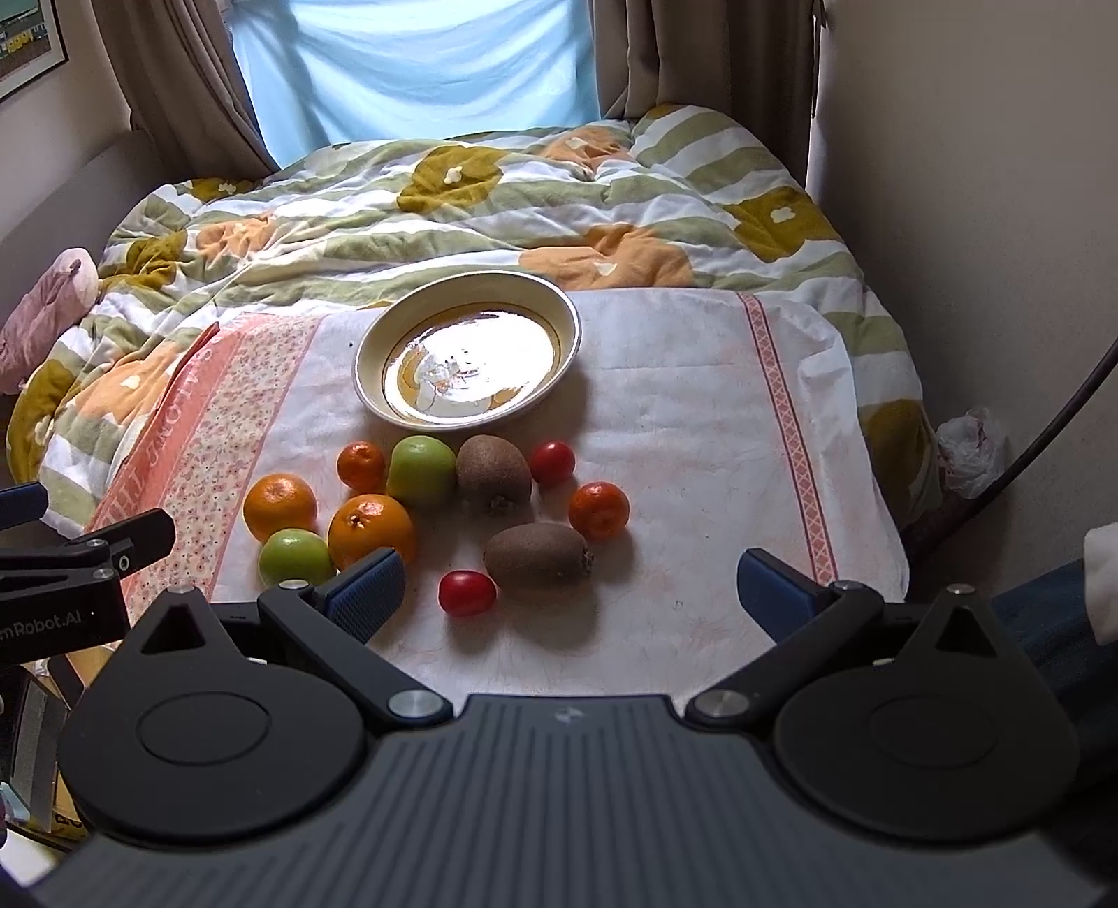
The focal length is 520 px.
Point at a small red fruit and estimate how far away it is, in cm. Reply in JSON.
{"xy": [467, 594], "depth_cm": 30.7}
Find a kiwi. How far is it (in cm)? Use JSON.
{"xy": [495, 477], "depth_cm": 33.9}
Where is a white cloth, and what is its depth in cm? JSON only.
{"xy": [662, 408], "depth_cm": 41.3}
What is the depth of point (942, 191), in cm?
70.5
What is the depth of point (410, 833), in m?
0.036
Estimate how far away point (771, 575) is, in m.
0.112
